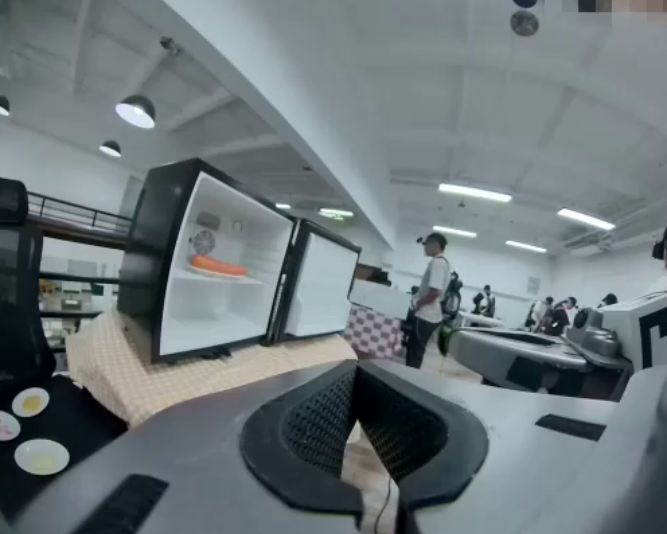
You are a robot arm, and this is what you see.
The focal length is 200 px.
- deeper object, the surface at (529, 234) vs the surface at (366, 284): surface at (529, 234)
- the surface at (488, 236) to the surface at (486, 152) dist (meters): 3.29
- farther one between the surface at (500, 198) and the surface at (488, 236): surface at (488, 236)
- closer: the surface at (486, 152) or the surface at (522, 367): surface at (522, 367)
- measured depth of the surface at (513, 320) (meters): 4.51
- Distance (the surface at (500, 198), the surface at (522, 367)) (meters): 3.91
